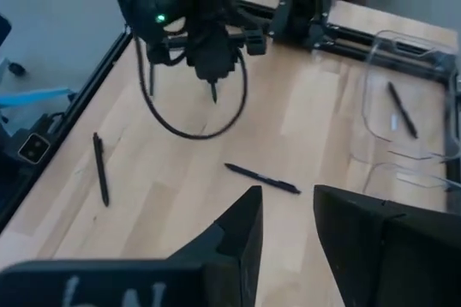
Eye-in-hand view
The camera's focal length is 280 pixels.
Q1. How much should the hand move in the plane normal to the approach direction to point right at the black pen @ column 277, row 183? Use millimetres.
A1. 16 right / 174 down

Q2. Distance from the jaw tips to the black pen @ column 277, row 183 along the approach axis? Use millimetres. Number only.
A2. 356

